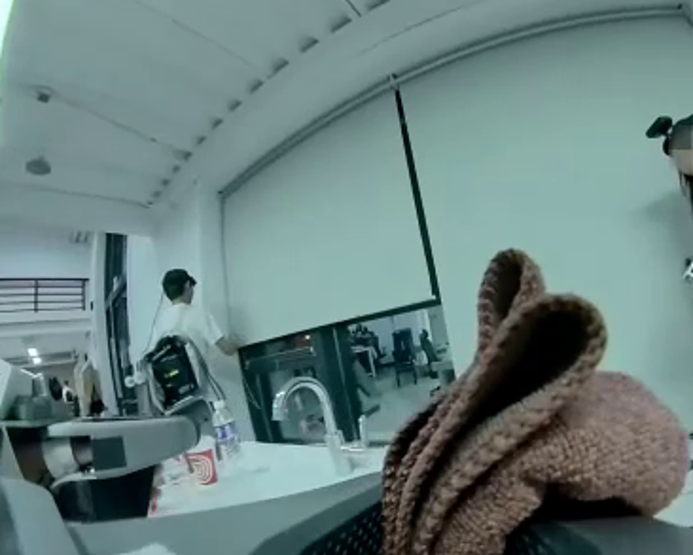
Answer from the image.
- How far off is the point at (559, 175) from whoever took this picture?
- 0.973 m
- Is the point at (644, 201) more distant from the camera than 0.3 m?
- yes
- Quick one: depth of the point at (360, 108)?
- 1.732 m
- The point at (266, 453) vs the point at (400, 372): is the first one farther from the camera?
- no
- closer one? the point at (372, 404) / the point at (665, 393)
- the point at (665, 393)
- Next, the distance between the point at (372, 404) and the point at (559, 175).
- 1.446 m
